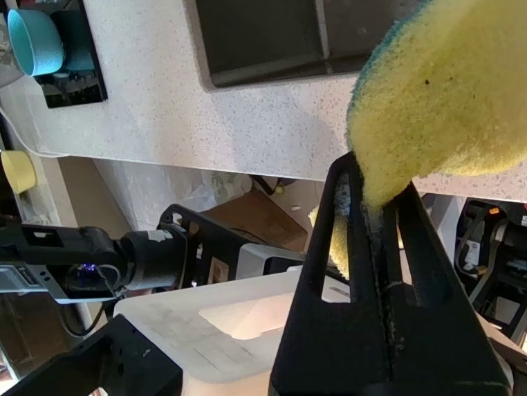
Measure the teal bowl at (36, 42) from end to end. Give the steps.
Physical size ≈ 10.7 cm
Edges: (30, 10), (42, 74)
Size in the image = √((42 - 30)² + (74 - 10)²) = 65 px
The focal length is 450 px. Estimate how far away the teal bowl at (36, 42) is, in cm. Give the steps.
Depth = focal length × physical size / size in the image = 450 × 10.7 / 65 = 74.1 cm
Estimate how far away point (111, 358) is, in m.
0.316
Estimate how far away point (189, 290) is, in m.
0.402
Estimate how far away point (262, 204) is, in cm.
193.5
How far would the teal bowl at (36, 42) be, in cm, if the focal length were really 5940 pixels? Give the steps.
Depth = focal length × physical size / size in the image = 5940 × 10.7 / 65 = 977.8 cm
